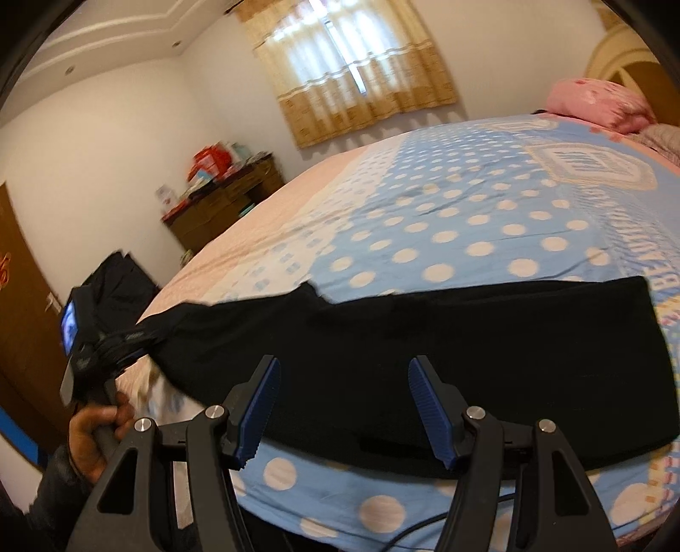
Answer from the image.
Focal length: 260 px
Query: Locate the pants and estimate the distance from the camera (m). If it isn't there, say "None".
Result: [446, 348], 0.167 m
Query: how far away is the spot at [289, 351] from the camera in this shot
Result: 0.231 m.
